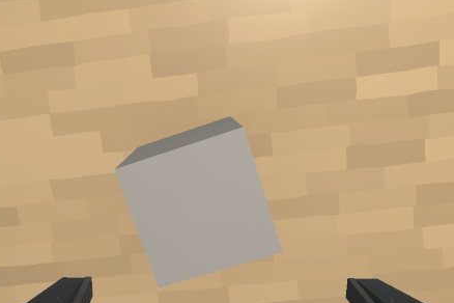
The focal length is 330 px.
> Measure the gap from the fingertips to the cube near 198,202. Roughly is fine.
3 cm
